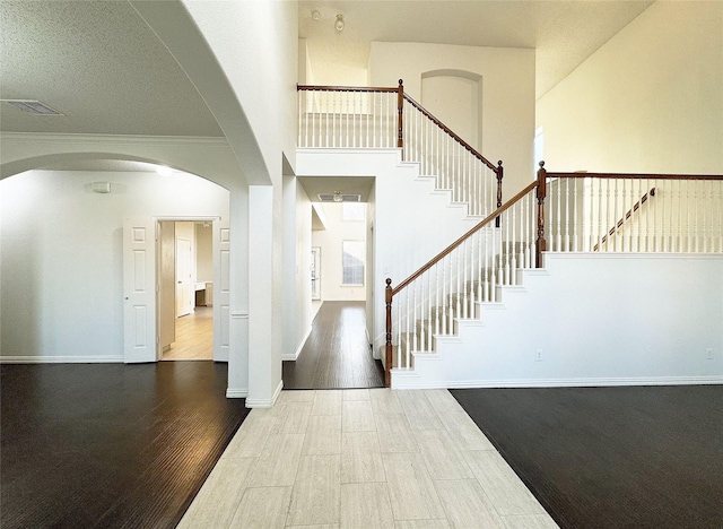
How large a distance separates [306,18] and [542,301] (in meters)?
5.51

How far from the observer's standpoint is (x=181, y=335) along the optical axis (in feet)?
21.2

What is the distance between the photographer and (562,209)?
4422 mm

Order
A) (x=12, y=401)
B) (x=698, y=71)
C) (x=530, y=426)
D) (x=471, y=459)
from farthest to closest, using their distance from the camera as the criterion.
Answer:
(x=698, y=71) > (x=12, y=401) > (x=530, y=426) > (x=471, y=459)

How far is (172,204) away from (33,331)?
2.68 metres

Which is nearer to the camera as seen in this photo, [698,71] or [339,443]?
[339,443]

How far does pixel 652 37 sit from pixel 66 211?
9.30 metres

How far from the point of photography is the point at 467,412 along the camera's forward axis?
3.17 metres

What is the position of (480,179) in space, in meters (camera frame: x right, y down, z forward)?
(1.73, -1.24, 4.75)

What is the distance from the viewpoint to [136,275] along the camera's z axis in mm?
4723

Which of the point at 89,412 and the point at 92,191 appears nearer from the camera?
the point at 89,412

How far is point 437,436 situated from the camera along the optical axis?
270 cm

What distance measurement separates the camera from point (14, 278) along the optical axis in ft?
15.4

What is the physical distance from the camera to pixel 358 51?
20.1ft

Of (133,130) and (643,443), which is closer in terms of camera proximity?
(643,443)

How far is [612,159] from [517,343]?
443 centimetres

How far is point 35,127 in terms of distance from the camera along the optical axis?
3.30m

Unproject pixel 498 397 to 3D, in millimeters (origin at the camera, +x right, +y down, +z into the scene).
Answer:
(1481, 1432, 3539)

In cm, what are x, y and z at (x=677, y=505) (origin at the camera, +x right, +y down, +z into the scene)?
(188, 144, 196)

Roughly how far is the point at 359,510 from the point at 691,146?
20.6 ft

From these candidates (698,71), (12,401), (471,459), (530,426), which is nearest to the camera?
(471,459)

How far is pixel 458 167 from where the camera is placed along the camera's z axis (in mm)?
5016

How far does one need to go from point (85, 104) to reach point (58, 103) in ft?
0.67
